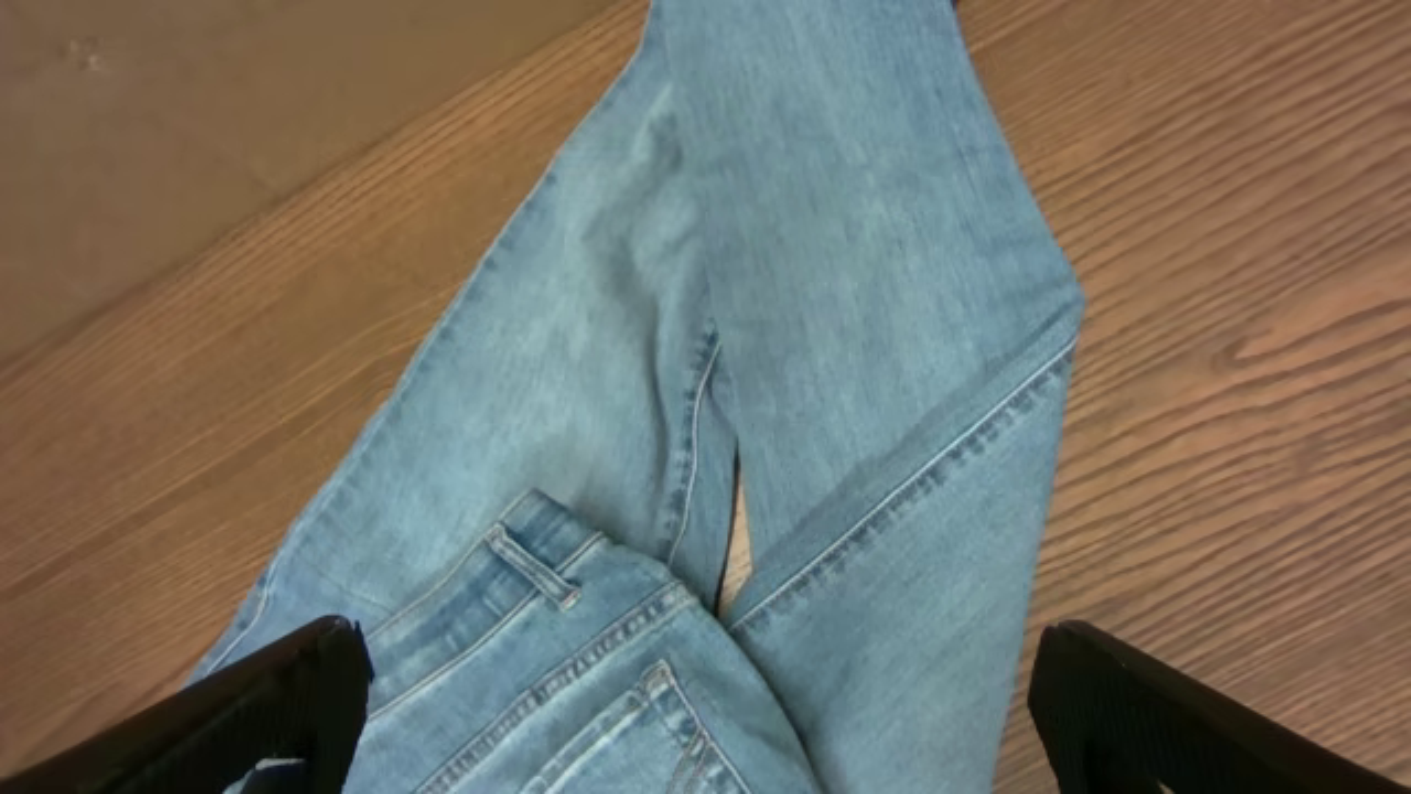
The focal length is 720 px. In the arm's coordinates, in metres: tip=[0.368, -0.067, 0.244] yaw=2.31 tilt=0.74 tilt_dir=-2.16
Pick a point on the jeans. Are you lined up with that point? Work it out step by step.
Jeans: at (772, 290)
Spot straight below the gripper: (813, 618)
Error right in the image ≈ -0.016 m
Error up in the image ≈ 0.168 m
Image right, in the arm's axes = (cos(yaw), sin(yaw)) = (cos(2.31), sin(2.31)) = (-0.674, 0.739)
Image up, in the arm's axes = (-sin(yaw), cos(yaw)) = (-0.739, -0.674)
Move = error right * image right + error up * image up = -0.016 * (-0.674, 0.739) + 0.168 * (-0.739, -0.674) = (-0.113, -0.125) m
Target = tip + move = (0.368, -0.067) + (-0.113, -0.125) = (0.255, -0.192) m
Length of the move = sqrt((-0.113)^2 + (-0.125)^2) = 0.169 m
Lined up (within 0.02 m)? 0.169 >= 0.02, so no
